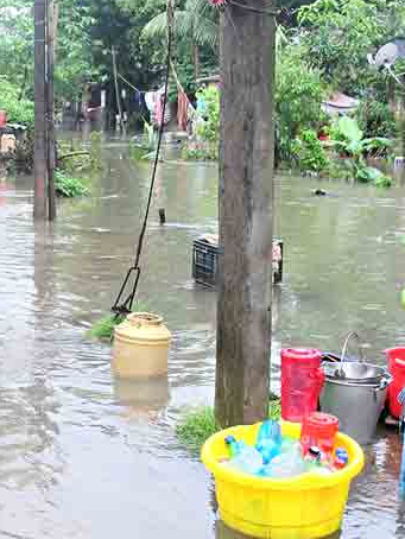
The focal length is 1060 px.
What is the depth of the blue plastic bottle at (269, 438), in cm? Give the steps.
Opposite edges: (271, 418), (266, 464)
Physical size ≈ 19.8 cm
Apparent size = sqrt((271 - 266)^2 + (464 - 418)^2) = 46 px
Depth = focal length * physical size / apparent size = 1060 * 19.8 / 46 = 456.3 cm
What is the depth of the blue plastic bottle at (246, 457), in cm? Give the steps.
Opposite edges: (227, 436), (262, 474)
Physical size ≈ 22.1 cm
Apparent size = sqrt((262 - 227)^2 + (474 - 436)^2) = 52 px
Depth = focal length * physical size / apparent size = 1060 * 22.1 / 52 = 450.5 cm
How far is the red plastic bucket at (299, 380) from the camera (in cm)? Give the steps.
Opposite edges: (301, 348), (301, 421)
Physical size ≈ 37.9 cm
Apparent size = 421 - 348 = 73 px
Depth = focal length * physical size / apparent size = 1060 * 37.9 / 73 = 550.3 cm
